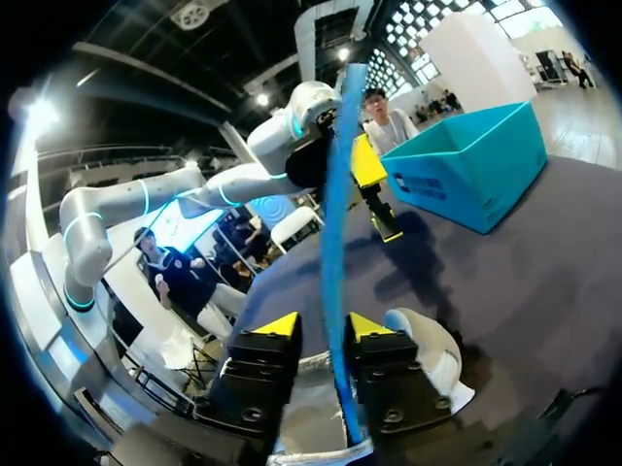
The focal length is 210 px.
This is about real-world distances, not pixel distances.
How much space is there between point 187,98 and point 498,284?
5910 millimetres

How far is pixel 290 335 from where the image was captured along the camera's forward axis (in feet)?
0.30

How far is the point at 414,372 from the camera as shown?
6.2 centimetres

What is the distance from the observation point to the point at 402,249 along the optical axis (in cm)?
37.7

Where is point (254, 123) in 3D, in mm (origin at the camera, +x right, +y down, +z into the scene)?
(-2373, -3868, 5808)

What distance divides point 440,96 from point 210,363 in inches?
329.28

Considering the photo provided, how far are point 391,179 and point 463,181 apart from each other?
297 millimetres

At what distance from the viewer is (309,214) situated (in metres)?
1.78

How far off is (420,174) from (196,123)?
6.20 meters

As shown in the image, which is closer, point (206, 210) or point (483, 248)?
point (483, 248)

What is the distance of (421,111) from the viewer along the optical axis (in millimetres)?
5269

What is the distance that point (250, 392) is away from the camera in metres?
0.05

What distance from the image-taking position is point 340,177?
7.2cm

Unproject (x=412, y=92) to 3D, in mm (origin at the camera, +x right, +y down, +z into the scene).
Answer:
(2935, -4893, 5097)

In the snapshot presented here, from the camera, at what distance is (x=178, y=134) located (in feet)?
13.15

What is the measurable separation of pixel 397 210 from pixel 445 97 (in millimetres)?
6859

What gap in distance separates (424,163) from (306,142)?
0.702ft

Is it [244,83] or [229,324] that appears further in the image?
[244,83]

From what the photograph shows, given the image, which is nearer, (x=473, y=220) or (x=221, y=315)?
(x=473, y=220)

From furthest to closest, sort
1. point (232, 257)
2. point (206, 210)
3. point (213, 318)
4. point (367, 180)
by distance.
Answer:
1. point (232, 257)
2. point (213, 318)
3. point (206, 210)
4. point (367, 180)

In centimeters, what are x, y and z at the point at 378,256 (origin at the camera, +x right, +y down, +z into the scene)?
(11.1, 3.7, 41.3)

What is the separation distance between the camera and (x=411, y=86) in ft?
16.49

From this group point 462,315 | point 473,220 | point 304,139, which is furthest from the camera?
point 473,220
